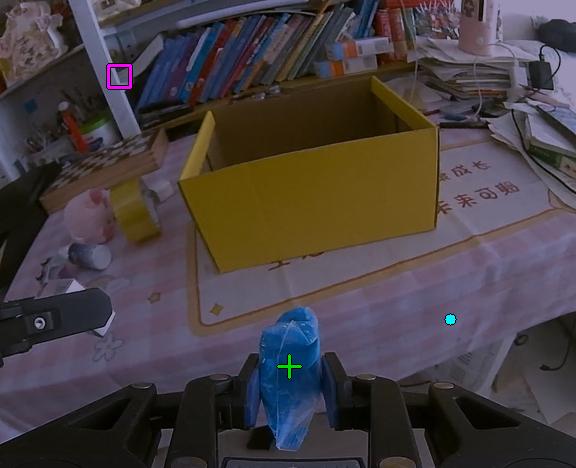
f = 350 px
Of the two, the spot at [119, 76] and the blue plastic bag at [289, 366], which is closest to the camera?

the blue plastic bag at [289, 366]

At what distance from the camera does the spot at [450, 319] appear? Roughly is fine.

34 centimeters

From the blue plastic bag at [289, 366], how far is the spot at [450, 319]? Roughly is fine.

29 centimeters

